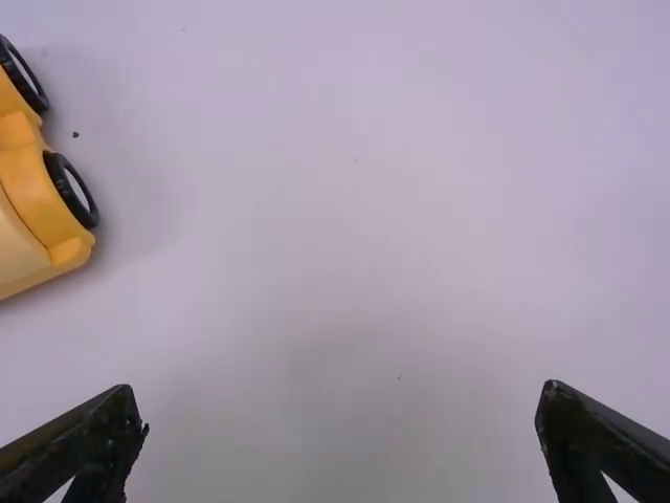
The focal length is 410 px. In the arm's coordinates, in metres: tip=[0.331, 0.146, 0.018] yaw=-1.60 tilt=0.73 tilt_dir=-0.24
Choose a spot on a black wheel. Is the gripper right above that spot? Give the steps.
Black wheel: pixel (73, 191)
Spot straight below the gripper: (311, 392)
Error right in the image ≈ -0.079 m
Error up in the image ≈ 0.063 m
Image right, in the arm's axes = (cos(yaw), sin(yaw)) = (cos(-1.60), sin(-1.60)) = (-0.029, -1.000)
Image up, in the arm's axes = (-sin(yaw), cos(yaw)) = (1.000, -0.029)
Move = error right × image right + error up × image up = -0.079 × (-0.029, -1.000) + 0.063 × (1.000, -0.029) = (0.065, 0.077) m
New position = tip + move = (0.331, 0.146) + (0.065, 0.077) = (0.396, 0.223) m
Distance to move = √(0.065² + 0.077²) = 0.101 m
Lined up (within 0.02 m)? 0.101 ≥ 0.02, so no
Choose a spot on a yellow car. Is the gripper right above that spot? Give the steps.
Yellow car: pixel (49, 215)
Spot straight below the gripper: (311, 392)
Error right in the image ≈ -0.082 m
Error up in the image ≈ 0.053 m
Image right, in the arm's axes = (cos(yaw), sin(yaw)) = (cos(-1.60), sin(-1.60)) = (-0.029, -1.000)
Image up, in the arm's axes = (-sin(yaw), cos(yaw)) = (1.000, -0.029)
Move = error right × image right + error up × image up = -0.082 × (-0.029, -1.000) + 0.053 × (1.000, -0.029) = (0.055, 0.080) m
New position = tip + move = (0.331, 0.146) + (0.055, 0.080) = (0.386, 0.226) m
Distance to move = √(0.055² + 0.080²) = 0.097 m
Lined up (within 0.02 m)? 0.097 ≥ 0.02, so no
